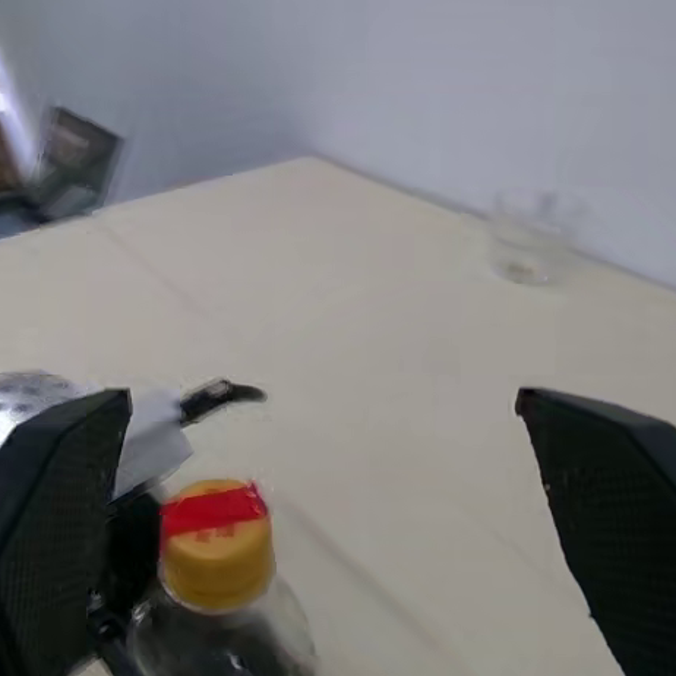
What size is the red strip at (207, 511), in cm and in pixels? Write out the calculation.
Physical size ≈ 2.9 cm
Edges: (163, 522), (261, 499)
Size in the image = √((261 - 163)² + (522 - 499)²) = 101 px
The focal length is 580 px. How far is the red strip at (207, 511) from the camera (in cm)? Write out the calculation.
Distance from the camera = focal length · physical size / size in the image = 580 · 2.9 / 101 = 16.7 cm
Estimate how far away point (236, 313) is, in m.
0.54
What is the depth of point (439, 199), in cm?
71.9
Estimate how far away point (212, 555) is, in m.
0.15
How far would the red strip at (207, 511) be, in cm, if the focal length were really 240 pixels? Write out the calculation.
Distance from the camera = focal length · physical size / size in the image = 240 · 2.9 / 101 = 6.9 cm
